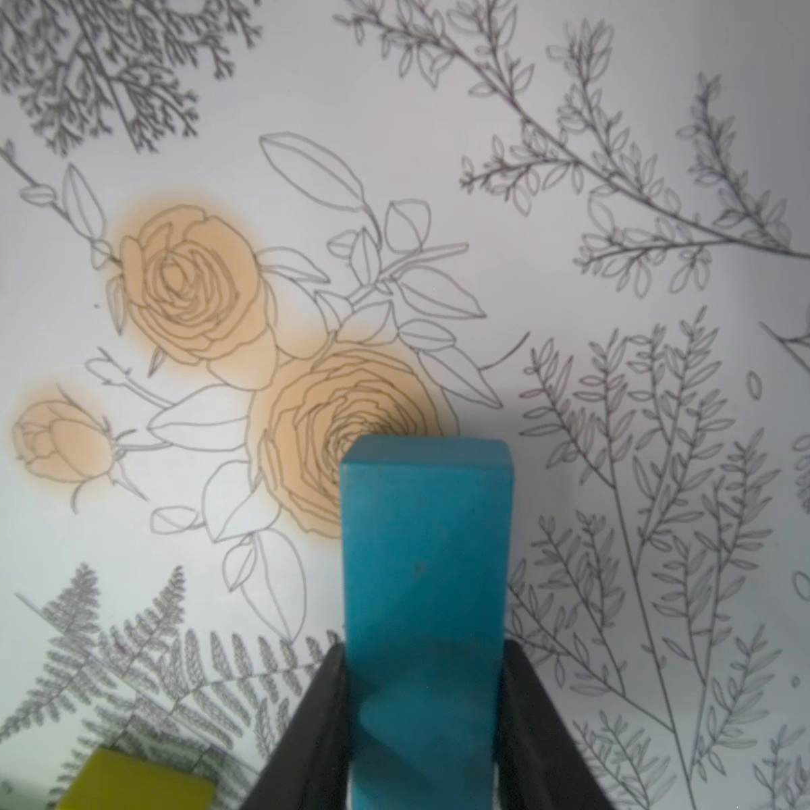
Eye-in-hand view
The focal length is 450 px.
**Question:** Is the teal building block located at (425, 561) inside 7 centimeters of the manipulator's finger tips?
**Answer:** yes

